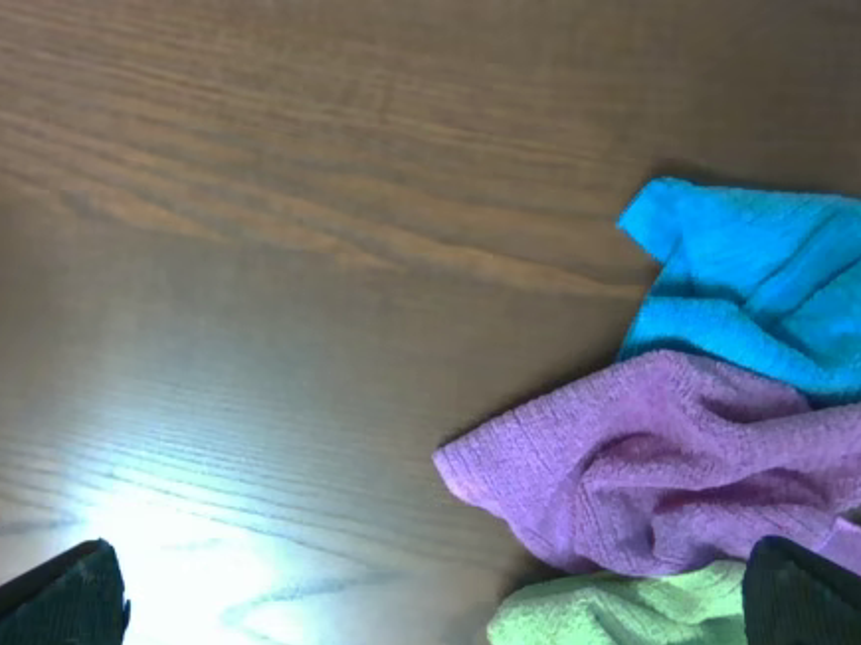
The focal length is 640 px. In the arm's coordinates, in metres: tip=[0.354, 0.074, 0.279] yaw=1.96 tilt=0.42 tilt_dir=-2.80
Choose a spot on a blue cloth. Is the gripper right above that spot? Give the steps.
Blue cloth: pixel (778, 293)
Going straight down, the gripper lands at: (414, 407)
Gap right in the image ≈ 0.207 m
Gap up in the image ≈ 0.069 m
Image right, in the arm's axes = (cos(yaw), sin(yaw)) = (cos(1.96), sin(1.96)) = (-0.379, 0.925)
Image up, in the arm's axes = (-sin(yaw), cos(yaw)) = (-0.925, -0.379)
Move = gap right × image right + gap up × image up = 0.207 × (-0.379, 0.925) + 0.069 × (-0.925, -0.379) = (-0.142, 0.165) m
Goal = tip + move = (0.354, 0.074) + (-0.142, 0.165) = (0.212, 0.239) m
Length of the move = √((-0.142)² + 0.165²) = 0.218 m
Lined up (within 0.02 m)? 0.218 ≥ 0.02, so no
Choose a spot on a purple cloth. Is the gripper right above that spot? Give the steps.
Purple cloth: pixel (673, 458)
Going straight down, the gripper lands at: (414, 407)
Gap right in the image ≈ 0.138 m
Gap up in the image ≈ -0.022 m
Image right, in the arm's axes = (cos(yaw), sin(yaw)) = (cos(1.96), sin(1.96)) = (-0.379, 0.925)
Image up, in the arm's axes = (-sin(yaw), cos(yaw)) = (-0.925, -0.379)
Move = gap right × image right + gap up × image up = 0.138 × (-0.379, 0.925) + (-0.022) × (-0.925, -0.379) = (-0.032, 0.136) m
Goal = tip + move = (0.354, 0.074) + (-0.032, 0.136) = (0.322, 0.210) m
Length of the move = √((-0.032)² + 0.136²) = 0.140 m
Lined up (within 0.02 m)? 0.140 ≥ 0.02, so no
